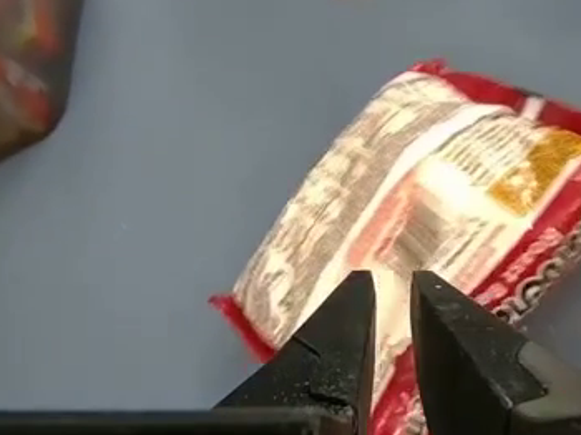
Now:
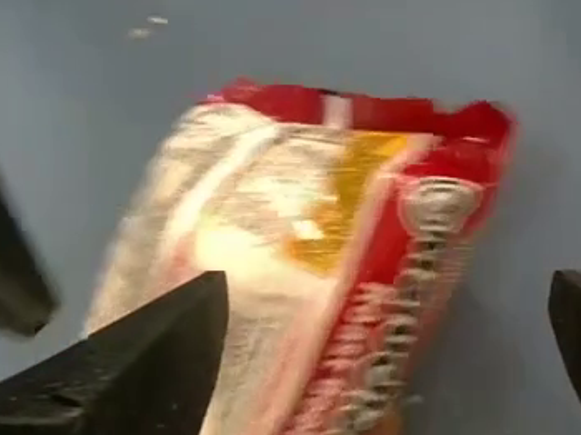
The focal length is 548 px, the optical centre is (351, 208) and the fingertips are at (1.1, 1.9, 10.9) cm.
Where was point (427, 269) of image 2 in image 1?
out of view
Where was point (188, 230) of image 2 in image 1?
[419, 159]
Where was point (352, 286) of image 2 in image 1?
[537, 229]
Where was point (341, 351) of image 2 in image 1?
[515, 268]
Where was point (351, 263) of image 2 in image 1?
[540, 214]
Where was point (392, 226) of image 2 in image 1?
[575, 198]
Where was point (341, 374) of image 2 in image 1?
[508, 284]
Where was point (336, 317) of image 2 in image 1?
[523, 249]
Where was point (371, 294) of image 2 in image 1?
[551, 236]
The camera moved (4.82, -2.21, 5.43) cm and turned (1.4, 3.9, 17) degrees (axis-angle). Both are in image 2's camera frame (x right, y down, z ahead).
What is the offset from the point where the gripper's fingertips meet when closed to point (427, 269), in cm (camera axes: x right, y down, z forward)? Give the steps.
Match in image 1: out of view, so can't triangulate
Depth by eye ~ 11.6 cm
Right of the camera = (x - centre x) * depth / focal length = (427 - 351) * 11.6 / 548 = 1.6 cm
Down from the camera = (y - centre y) * depth / focal length = (269 - 208) * 11.6 / 548 = 1.3 cm
From the fingertips = (right, down, depth) - fingertips = (1.6, 1.3, 11.6) - (1.1, 1.9, 10.9) = (0.5, -0.6, 0.7) cm
Between the fingers? maybe
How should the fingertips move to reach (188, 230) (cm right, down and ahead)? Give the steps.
Match in image 1: (419, 159)
Lens distortion: small
With the camera's turn undone = (419, 159) rotated by (-1.4, -3.9, -17) degrees = (367, 160)
Shift in x = 367 - 188 = 179 px
Pixels from centre = 367 - 351 = 16 px
Depth = (focal length * move right - pixels from centre * move ahead) / shift = (548 * 4.82 - 16 * 5.43) / 179 = (2641.36 - 86.88) / 179 = 2554.48 / 179 = 14.3 cm
Right of the camera = (x - centre x) * depth / focal length = (188 - 351) * 14.3 / 548 = -4.3 cm
Down from the camera = (y - centre y) * depth / focal length = (230 - 208) * 14.3 / 548 = 0.6 cm
From the fingertips = (right, down, depth) - fingertips = (-4.3, 0.6, 14.3) - (1.1, 1.9, 10.9) = (-5.4, -1.3, 3.4) cm
Between the fingers? no
